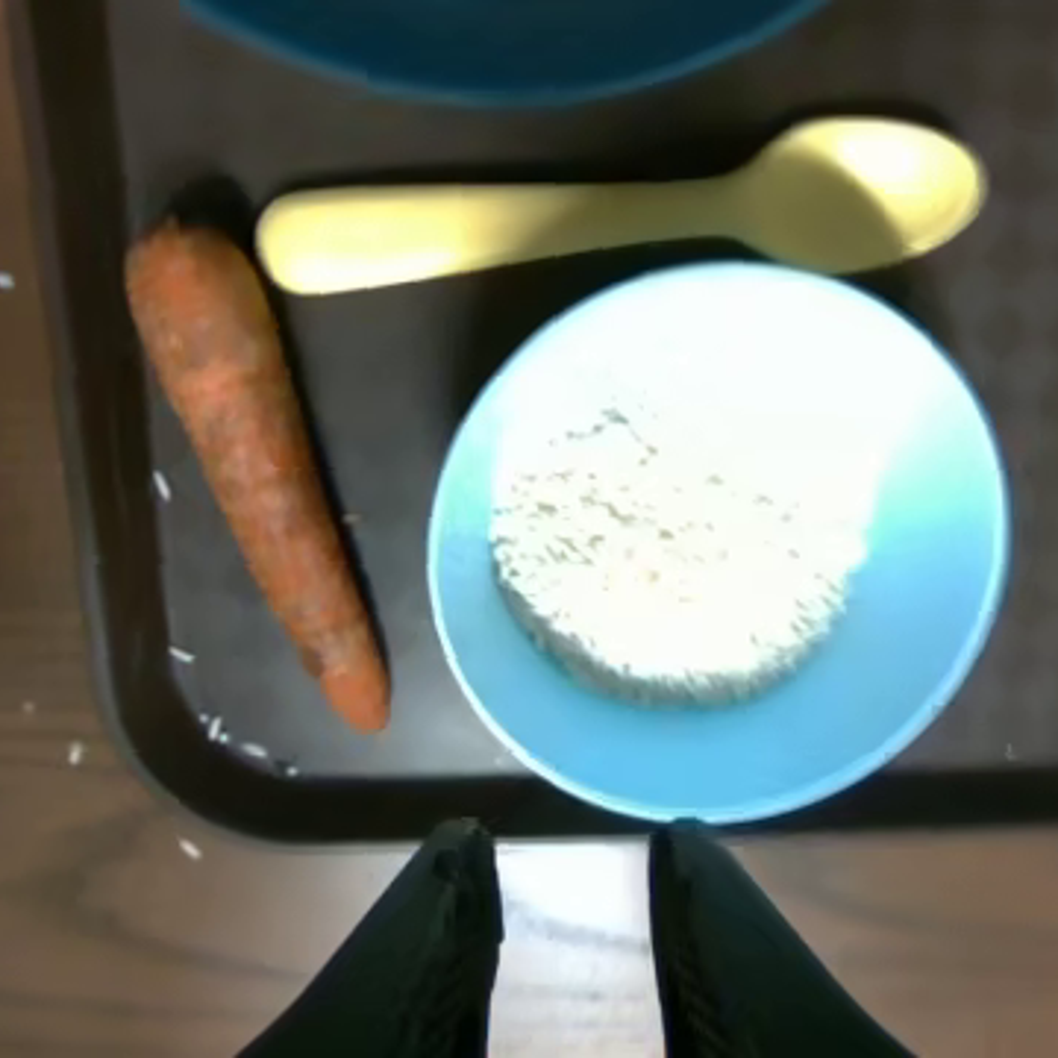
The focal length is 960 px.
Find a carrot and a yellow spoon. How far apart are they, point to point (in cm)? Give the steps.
Carrot: pixel (192, 283), depth ~ 19.3 cm
Yellow spoon: pixel (859, 192), depth ~ 21.2 cm
Offset in the image plane ~ 14.3 cm
Depth offset = 21.2 - 19.3 = 1.9 cm
Straight-line distance = sqrt(offset in the image plane**2 + depth offset**2) = sqrt(14.3**2 + 1.9**2) = 14.4 cm
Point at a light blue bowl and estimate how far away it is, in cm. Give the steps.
Position in the image: (742, 762)
Edge pixels: (718, 265), (718, 821)
Apparent size = 821 - 265 = 556 px
Physical size ~ 11.9 cm
Distance from the camera = focal length * physical size / apparent size = 960 * 11.9 / 556 = 20.5 cm
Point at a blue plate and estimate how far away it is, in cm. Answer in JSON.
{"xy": [533, 54], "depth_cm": 18.1}
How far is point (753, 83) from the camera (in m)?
0.214
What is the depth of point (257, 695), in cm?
24.8
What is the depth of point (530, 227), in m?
0.211
